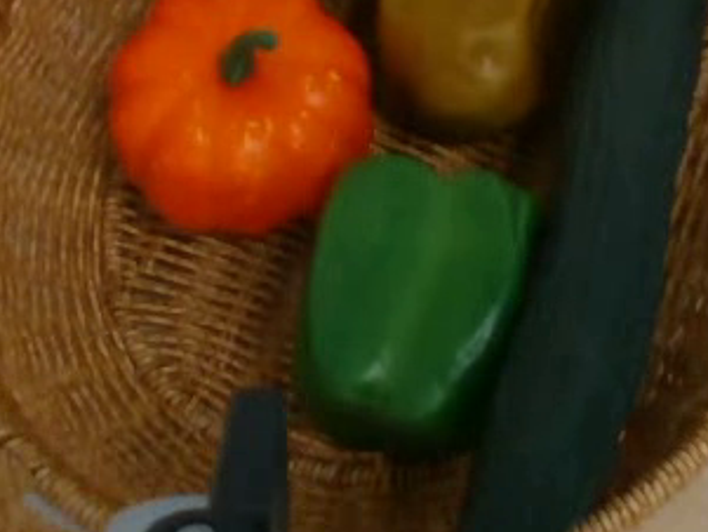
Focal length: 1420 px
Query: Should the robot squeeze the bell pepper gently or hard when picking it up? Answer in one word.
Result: Gently
Query: What's the depth to the cucumber at <598, 236>?
Result: 38.3 centimeters.
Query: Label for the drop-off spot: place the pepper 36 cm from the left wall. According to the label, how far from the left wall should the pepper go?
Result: 36 cm
Query: Is pixel <344, 467> nearer to the camera than pixel <589, 403>, or the other way round?
Result: Pixel <589, 403>.
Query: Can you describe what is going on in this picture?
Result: A woven basket holds a shiny orange pumpkin, a green bell pepper, a long dark green vegetable and a yellowish-brown rounded item that is partly cut off at the top. Part of the gripper, with a black finger, shows at the bottom edge. Nothing appears to be held.
Query: Depth reading at pixel <191, 307>?
Result: 45.8 centimeters.
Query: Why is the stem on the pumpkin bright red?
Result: It isn't red; the pumpkin's stem is green.
